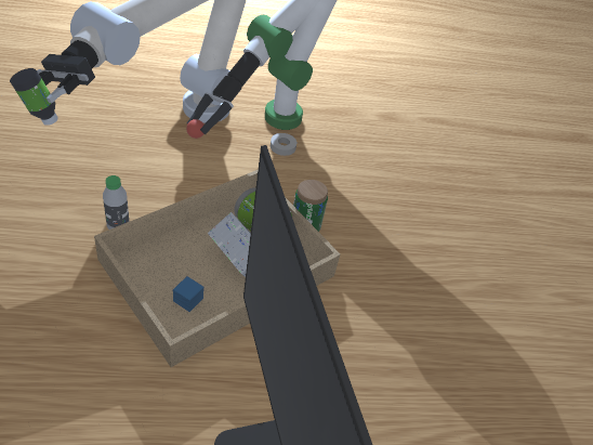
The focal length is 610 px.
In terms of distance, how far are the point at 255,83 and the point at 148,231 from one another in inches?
26.27

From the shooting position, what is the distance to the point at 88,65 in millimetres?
1201

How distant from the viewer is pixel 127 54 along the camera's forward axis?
130.3 cm

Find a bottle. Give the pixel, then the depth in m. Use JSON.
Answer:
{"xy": [35, 94], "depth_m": 1.134}

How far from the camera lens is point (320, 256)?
1317mm

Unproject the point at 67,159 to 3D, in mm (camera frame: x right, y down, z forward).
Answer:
(-547, -150, 1458)

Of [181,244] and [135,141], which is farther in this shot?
[135,141]

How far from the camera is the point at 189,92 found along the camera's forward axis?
1.645 meters

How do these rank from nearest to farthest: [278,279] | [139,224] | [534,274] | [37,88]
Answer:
[278,279], [37,88], [139,224], [534,274]

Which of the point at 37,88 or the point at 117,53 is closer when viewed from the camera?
the point at 37,88

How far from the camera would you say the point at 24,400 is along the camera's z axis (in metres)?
1.051

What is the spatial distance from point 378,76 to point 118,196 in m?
0.975

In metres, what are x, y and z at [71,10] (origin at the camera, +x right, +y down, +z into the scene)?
(-0.705, -0.666, 1.909)

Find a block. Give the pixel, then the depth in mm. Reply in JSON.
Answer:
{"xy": [187, 293], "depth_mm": 1187}

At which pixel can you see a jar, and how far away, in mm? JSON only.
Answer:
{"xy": [312, 201], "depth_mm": 1309}

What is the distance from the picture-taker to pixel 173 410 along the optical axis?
107.1 centimetres

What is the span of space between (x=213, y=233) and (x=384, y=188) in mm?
491

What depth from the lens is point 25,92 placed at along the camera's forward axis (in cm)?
112.5

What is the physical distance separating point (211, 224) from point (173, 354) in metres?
0.361

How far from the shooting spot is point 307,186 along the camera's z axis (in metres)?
1.331
